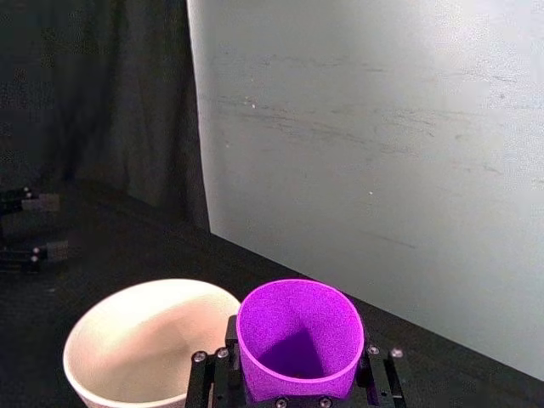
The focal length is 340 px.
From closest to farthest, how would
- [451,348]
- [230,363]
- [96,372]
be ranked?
[230,363] < [96,372] < [451,348]

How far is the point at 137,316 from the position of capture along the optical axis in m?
0.301

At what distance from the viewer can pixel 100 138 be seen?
83.2 centimetres

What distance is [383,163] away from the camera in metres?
0.666

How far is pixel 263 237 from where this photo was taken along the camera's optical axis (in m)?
0.913

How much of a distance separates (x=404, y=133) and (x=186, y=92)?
514 millimetres

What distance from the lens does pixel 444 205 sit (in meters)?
0.619

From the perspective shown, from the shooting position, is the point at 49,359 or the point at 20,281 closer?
the point at 49,359

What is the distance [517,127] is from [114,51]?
0.838m

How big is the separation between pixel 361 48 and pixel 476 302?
0.531m

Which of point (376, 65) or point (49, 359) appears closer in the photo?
point (49, 359)

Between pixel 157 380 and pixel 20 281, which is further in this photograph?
pixel 20 281

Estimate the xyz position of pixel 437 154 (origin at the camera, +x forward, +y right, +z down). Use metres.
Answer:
(0.602, 0.300, -0.091)

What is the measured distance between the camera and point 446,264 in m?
0.644

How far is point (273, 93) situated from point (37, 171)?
57.5 cm

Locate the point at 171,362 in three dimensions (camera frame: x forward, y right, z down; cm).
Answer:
(30.7, -9.3, 14.6)

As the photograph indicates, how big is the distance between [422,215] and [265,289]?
0.573 meters

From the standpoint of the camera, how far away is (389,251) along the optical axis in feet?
2.313

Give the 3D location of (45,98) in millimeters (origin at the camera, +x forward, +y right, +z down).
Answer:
(735, -501, -236)

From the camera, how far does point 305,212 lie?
0.809 m

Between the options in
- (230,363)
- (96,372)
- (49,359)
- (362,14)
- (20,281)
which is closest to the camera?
(230,363)

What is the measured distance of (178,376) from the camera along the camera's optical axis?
0.296 metres

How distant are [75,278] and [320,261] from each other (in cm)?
53.6
